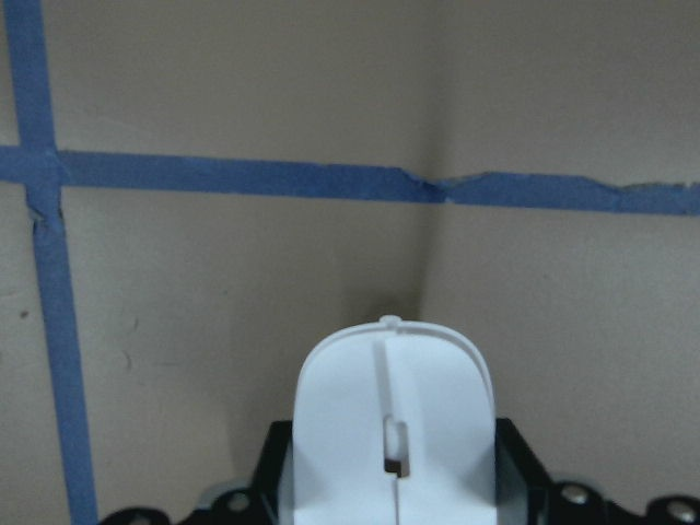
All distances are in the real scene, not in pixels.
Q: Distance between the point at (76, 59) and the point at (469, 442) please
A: Around 150 mm.
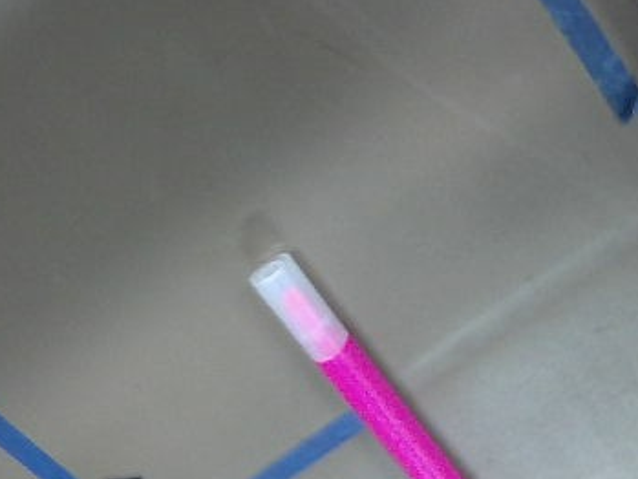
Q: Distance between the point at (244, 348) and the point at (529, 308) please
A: Around 99 mm.
